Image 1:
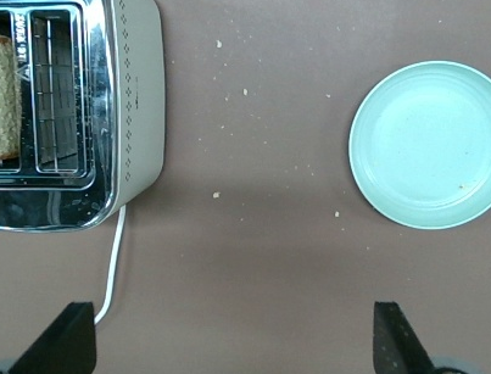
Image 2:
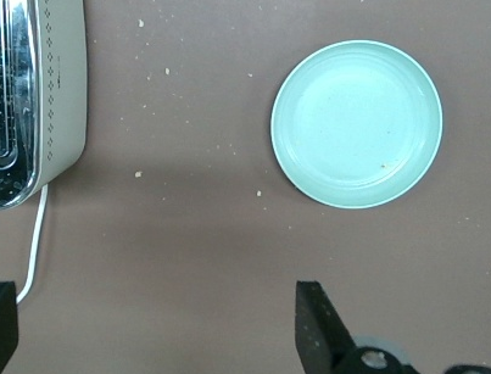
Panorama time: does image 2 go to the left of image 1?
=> no
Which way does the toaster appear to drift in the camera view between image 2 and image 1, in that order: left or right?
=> right
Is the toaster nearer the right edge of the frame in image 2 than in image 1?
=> no
